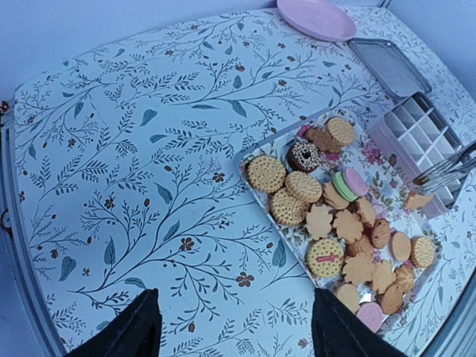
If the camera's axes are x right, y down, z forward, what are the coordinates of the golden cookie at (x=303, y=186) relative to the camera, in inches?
[3.1, 0.5, 11.5]

